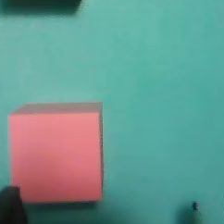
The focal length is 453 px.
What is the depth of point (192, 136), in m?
0.184
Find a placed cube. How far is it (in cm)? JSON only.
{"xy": [56, 154], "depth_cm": 14.8}
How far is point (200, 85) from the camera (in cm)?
18.3
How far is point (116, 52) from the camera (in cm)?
17.9
